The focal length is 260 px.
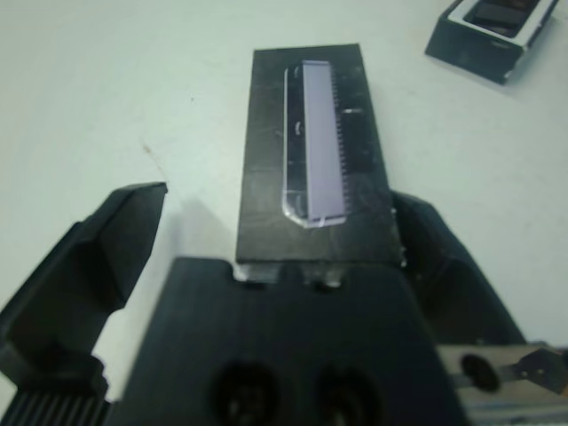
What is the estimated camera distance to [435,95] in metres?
0.14

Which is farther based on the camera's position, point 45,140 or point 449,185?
point 45,140

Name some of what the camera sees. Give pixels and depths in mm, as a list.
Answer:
- lid (315, 164): 99 mm

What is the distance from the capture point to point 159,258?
0.12 metres

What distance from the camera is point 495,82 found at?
0.14 m

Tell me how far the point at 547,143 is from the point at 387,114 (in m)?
0.08

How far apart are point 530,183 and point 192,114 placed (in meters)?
0.17

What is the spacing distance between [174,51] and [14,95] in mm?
119

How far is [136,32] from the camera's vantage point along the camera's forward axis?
0.652 feet

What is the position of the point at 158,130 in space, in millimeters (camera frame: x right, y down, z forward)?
(-65, -49, 151)

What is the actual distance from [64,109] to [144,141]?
7.0cm

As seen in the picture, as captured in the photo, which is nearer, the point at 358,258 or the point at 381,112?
the point at 358,258

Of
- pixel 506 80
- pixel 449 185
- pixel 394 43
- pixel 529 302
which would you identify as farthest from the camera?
pixel 394 43

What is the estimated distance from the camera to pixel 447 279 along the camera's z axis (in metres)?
0.07

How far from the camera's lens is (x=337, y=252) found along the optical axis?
0.08 m

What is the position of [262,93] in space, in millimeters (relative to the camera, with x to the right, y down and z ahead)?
(-4, -56, 121)

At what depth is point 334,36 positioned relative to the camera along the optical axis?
0.17 meters

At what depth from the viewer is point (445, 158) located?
0.414 feet
